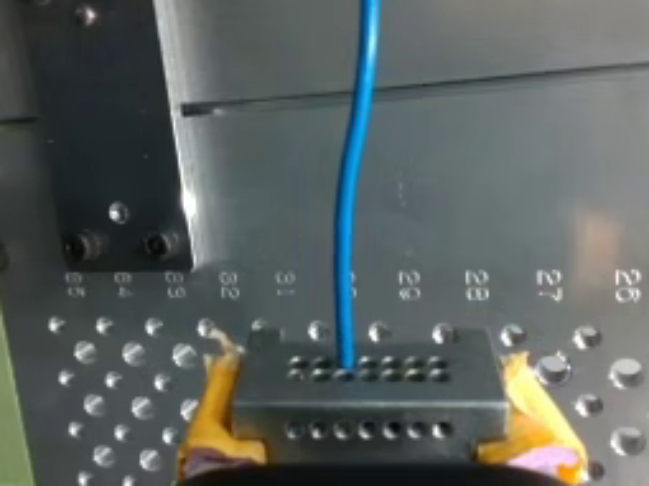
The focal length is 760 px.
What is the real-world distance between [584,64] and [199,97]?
11.1 cm

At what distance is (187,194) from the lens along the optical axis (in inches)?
9.42

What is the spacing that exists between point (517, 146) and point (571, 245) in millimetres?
30

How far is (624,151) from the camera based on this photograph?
0.194 metres

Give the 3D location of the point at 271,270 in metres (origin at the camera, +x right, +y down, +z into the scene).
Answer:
(-0.017, 0.009, 0.239)

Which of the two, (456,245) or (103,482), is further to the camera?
(103,482)

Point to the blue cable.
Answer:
(360, 141)

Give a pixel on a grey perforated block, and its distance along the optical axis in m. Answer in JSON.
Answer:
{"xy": [372, 390], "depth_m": 0.118}

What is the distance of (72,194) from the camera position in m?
0.255

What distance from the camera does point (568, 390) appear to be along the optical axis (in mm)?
213

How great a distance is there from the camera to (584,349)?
0.684ft

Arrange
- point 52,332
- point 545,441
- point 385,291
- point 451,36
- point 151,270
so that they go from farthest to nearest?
point 52,332 > point 151,270 > point 385,291 > point 451,36 > point 545,441

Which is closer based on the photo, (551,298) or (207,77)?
(551,298)

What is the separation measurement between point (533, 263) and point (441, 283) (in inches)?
1.05

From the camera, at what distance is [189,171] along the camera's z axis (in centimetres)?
24.0

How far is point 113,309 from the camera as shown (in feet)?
0.866

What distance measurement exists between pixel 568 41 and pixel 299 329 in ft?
0.374

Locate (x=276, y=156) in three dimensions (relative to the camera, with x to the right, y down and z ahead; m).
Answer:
(-0.014, -0.026, 0.229)

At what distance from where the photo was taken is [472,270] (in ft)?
0.706
